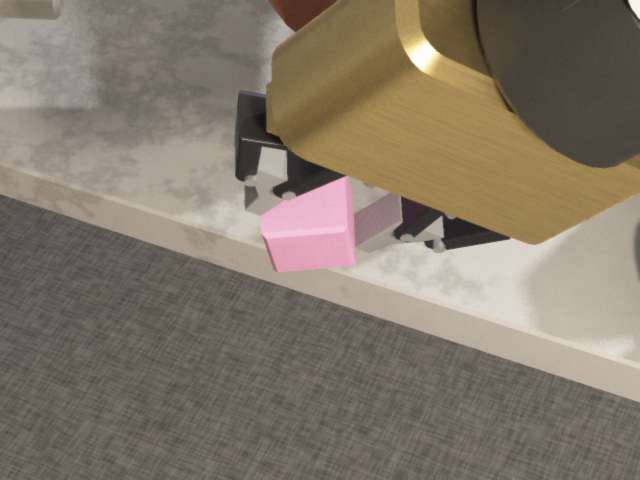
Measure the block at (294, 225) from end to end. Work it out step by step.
Physical span ~ 3.2 cm
Edges: (261, 228), (353, 220)
Span in pixels = sqrt((353 - 261)**2 + (228 - 220)**2) = 92 px
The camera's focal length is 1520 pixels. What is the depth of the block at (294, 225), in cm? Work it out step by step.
Distance from the camera = focal length * physical span / span in pixels = 1520 * 3.2 / 92 = 52.9 cm
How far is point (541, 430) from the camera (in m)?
1.918
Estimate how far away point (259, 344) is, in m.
2.029
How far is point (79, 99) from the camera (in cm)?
96.4
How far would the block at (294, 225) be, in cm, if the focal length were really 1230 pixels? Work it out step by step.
Distance from the camera = focal length * physical span / span in pixels = 1230 * 3.2 / 92 = 42.8 cm
